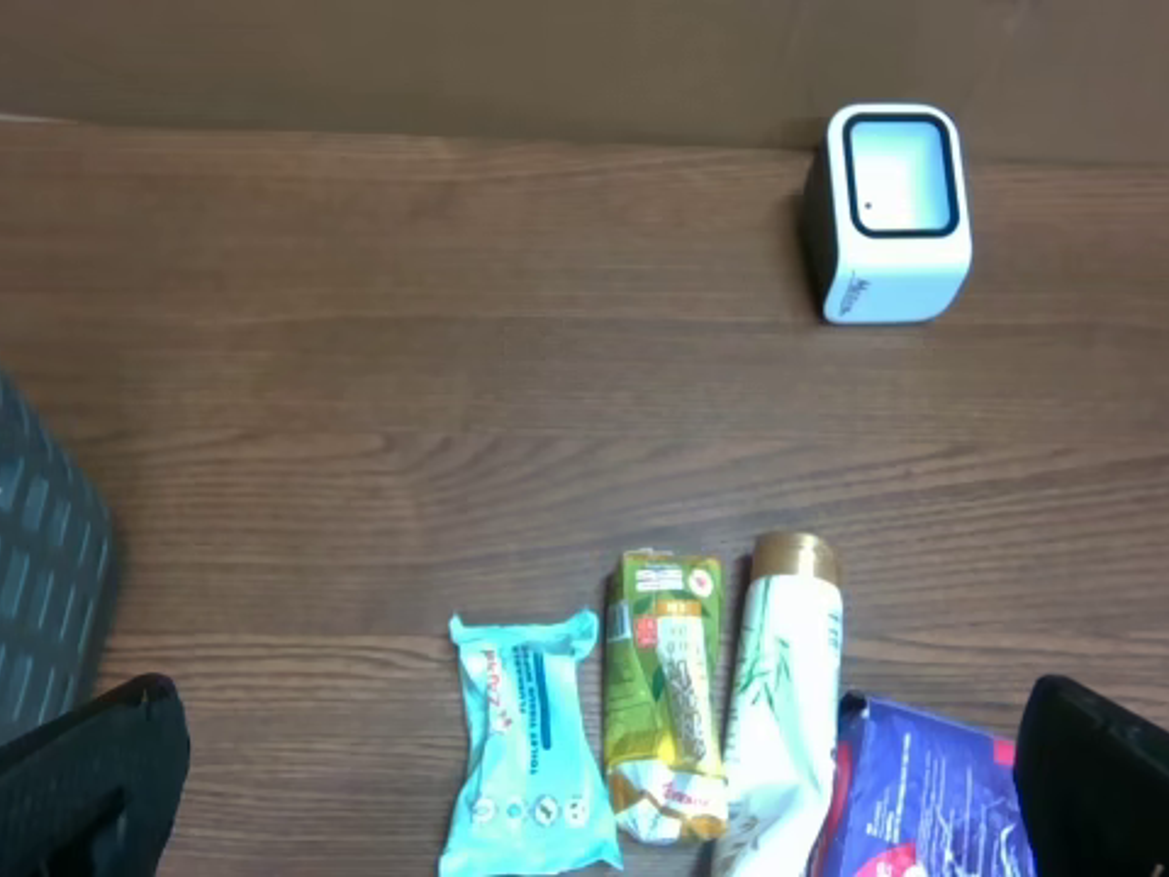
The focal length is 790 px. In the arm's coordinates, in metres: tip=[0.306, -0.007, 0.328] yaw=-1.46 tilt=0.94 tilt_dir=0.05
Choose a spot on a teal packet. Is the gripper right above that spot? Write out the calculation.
Teal packet: pixel (532, 827)
Spot straight below the gripper: (530, 819)
Offset right in the image ≈ 0.001 m
Offset up in the image ≈ -0.003 m
Image right, in the arm's axes = (cos(yaw), sin(yaw)) = (cos(-1.46), sin(-1.46)) = (0.111, -0.994)
Image up, in the arm's axes = (-sin(yaw), cos(yaw)) = (0.994, 0.111)
Move = offset right · image right + offset up · image up = 0.001 · (0.111, -0.994) + (-0.003) · (0.994, 0.111) = (-0.003, -0.001) m
Goal = tip + move = (0.306, -0.007) + (-0.003, -0.001) = (0.303, -0.008) m
Distance to move = √((-0.003)² + (-0.001)²) = 0.003 m
Lined up (within 0.02 m)? 0.003 < 0.02, so yes
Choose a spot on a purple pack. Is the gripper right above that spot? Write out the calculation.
Purple pack: pixel (921, 819)
Spot straight below the gripper: (530, 819)
Offset right in the image ≈ 0.174 m
Offset up in the image ≈ 0.001 m
Image right, in the arm's axes = (cos(yaw), sin(yaw)) = (cos(-1.46), sin(-1.46)) = (0.111, -0.994)
Image up, in the arm's axes = (-sin(yaw), cos(yaw)) = (0.994, 0.111)
Move = offset right · image right + offset up · image up = 0.174 · (0.111, -0.994) + 0.001 · (0.994, 0.111) = (0.020, -0.173) m
Goal = tip + move = (0.306, -0.007) + (0.020, -0.173) = (0.326, -0.180) m
Distance to move = √(0.020² + (-0.173)²) = 0.174 m
Lined up (within 0.02 m)? 0.174 ≥ 0.02, so no
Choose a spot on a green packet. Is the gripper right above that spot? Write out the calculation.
Green packet: pixel (668, 585)
Spot straight below the gripper: (530, 819)
Offset right in the image ≈ 0.064 m
Offset up in the image ≈ 0.108 m
Image right, in the arm's axes = (cos(yaw), sin(yaw)) = (cos(-1.46), sin(-1.46)) = (0.111, -0.994)
Image up, in the arm's axes = (-sin(yaw), cos(yaw)) = (0.994, 0.111)
Move = offset right · image right + offset up · image up = 0.064 · (0.111, -0.994) + 0.108 · (0.994, 0.111) = (0.114, -0.052) m
Goal = tip + move = (0.306, -0.007) + (0.114, -0.052) = (0.420, -0.059) m
Distance to move = √(0.114² + (-0.052)²) = 0.125 m
Lined up (within 0.02 m)? 0.125 ≥ 0.02, so no
